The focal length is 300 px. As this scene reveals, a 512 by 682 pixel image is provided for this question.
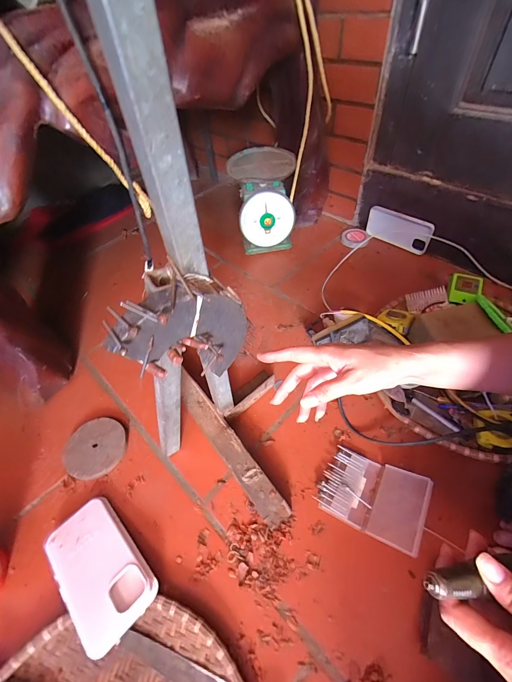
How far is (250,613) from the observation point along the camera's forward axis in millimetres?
372

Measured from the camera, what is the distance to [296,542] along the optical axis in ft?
1.35

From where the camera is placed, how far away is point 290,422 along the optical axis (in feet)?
1.71

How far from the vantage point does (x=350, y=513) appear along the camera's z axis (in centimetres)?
42.7

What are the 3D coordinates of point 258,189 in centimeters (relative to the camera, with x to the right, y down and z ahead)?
(0.5, -35.7, 70.9)

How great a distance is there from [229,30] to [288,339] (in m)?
0.49

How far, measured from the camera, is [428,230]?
2.240 feet

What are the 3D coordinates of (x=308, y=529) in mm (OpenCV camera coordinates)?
(73, 262, 420)

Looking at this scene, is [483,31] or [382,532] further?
[483,31]

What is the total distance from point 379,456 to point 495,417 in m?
0.18

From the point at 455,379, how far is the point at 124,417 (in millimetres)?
520

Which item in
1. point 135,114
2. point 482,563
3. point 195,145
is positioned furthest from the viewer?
point 195,145

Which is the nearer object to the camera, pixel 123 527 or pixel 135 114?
pixel 135 114

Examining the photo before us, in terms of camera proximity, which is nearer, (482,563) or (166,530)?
(482,563)

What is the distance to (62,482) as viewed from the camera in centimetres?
49.0

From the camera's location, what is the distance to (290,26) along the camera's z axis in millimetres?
529

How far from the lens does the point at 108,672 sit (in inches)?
13.76

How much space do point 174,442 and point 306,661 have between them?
30.6 centimetres

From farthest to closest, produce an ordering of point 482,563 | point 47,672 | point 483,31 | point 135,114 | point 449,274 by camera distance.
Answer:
point 449,274
point 483,31
point 47,672
point 482,563
point 135,114

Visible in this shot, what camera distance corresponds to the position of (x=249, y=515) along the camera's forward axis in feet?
1.43

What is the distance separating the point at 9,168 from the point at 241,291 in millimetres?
442

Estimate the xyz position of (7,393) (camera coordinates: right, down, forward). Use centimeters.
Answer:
(-48.9, 10.3, 59.4)

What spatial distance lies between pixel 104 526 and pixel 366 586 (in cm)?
35.8
